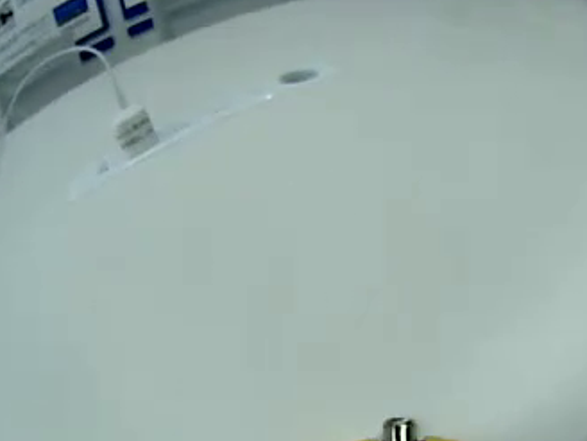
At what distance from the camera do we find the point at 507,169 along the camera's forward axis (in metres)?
0.205

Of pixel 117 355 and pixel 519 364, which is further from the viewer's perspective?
pixel 117 355

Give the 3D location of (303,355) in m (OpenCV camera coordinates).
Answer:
(0.003, 0.054, 0.146)

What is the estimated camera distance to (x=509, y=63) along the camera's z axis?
0.343 meters

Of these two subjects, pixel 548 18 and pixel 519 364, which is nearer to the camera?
pixel 519 364

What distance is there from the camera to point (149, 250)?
0.725ft

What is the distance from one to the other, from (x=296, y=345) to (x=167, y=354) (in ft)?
0.205

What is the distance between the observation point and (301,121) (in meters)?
0.298

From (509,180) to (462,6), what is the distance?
0.607m

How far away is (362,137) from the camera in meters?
0.261

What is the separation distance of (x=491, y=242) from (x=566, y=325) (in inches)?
2.22

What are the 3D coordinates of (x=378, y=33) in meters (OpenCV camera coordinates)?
(0.103, -0.265, 0.479)

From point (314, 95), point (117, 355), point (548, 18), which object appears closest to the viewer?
point (117, 355)

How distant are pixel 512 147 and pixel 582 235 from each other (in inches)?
3.48

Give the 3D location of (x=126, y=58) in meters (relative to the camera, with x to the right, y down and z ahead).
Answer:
(-0.915, -0.842, 1.725)

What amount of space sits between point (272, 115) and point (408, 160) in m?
0.137

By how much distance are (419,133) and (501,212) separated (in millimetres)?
95

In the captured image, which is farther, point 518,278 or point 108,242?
point 108,242

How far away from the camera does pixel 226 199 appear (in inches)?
9.36

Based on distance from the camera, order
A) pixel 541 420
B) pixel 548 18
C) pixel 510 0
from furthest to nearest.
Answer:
pixel 510 0
pixel 548 18
pixel 541 420

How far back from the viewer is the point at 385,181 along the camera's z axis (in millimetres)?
217

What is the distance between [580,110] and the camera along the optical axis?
25.0 centimetres

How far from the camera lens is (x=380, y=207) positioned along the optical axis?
0.662 ft
